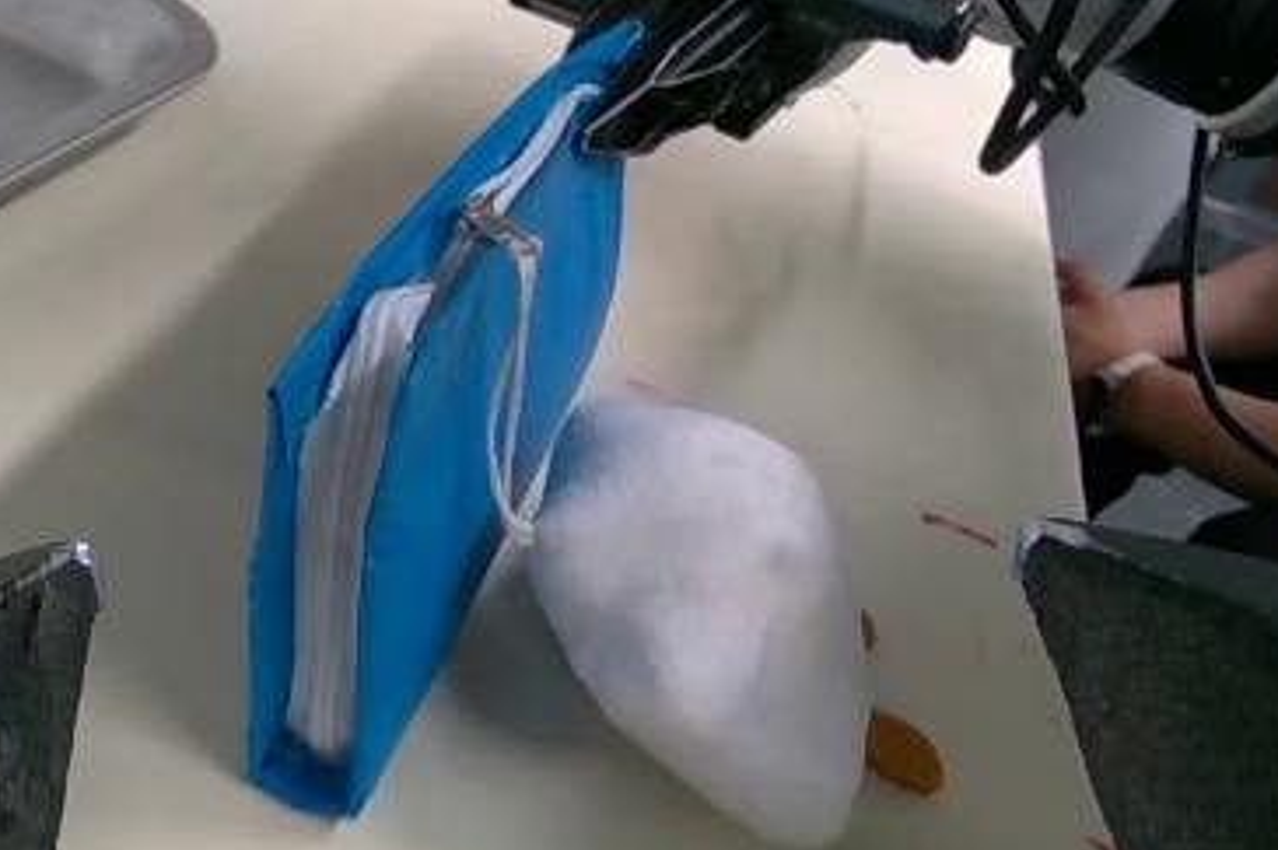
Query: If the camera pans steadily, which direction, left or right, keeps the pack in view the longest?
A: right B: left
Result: B
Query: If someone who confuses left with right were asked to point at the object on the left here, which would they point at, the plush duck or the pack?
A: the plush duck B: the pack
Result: A
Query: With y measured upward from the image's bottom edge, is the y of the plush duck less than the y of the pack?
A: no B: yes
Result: B
